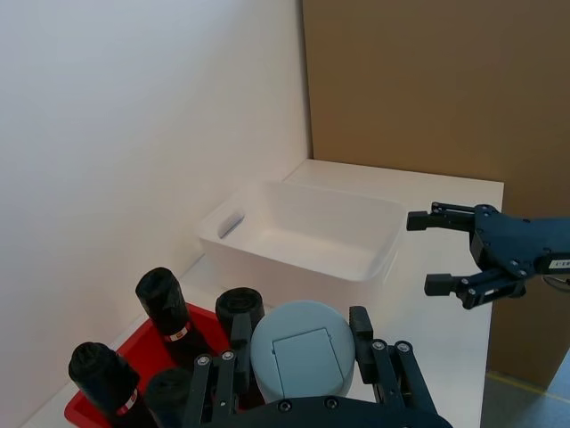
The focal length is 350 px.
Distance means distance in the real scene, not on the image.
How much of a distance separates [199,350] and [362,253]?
0.321m

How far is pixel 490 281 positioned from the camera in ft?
0.851

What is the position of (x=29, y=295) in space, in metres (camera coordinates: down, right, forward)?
(0.103, -0.307, 0.416)

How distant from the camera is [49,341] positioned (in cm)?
44.5

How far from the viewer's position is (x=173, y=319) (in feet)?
1.294

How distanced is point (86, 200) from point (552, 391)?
1.334 m

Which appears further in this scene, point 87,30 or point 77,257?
point 77,257

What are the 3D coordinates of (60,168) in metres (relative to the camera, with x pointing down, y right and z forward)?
(-0.050, -0.276, 0.425)

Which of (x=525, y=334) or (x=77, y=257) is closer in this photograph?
(x=77, y=257)

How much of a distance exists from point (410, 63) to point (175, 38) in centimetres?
50.3

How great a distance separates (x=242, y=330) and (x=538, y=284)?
3.212ft

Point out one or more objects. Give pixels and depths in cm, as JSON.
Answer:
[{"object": "brown panel", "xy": [427, 89], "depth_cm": 77.7}]

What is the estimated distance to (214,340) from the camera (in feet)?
1.553

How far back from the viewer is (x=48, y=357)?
17.65 inches

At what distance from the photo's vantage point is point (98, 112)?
45.7 centimetres

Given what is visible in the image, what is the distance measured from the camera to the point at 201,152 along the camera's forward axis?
639 mm

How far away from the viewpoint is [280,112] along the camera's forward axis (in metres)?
0.857

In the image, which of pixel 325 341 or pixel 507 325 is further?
pixel 507 325
